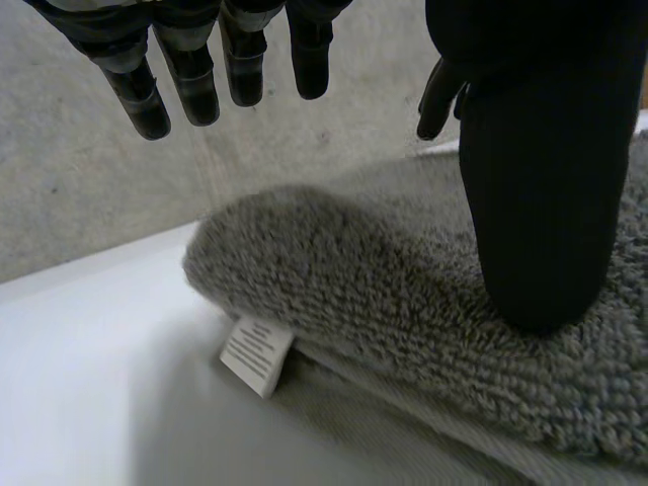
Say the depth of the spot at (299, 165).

Its depth is about 695 mm.

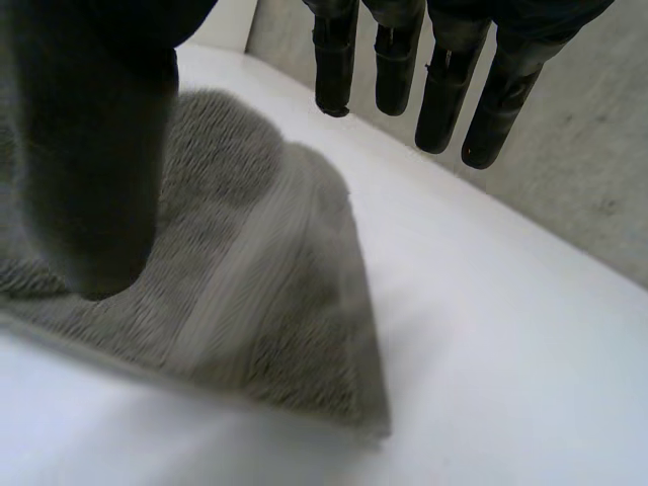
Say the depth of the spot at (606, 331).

Its depth is about 401 mm.

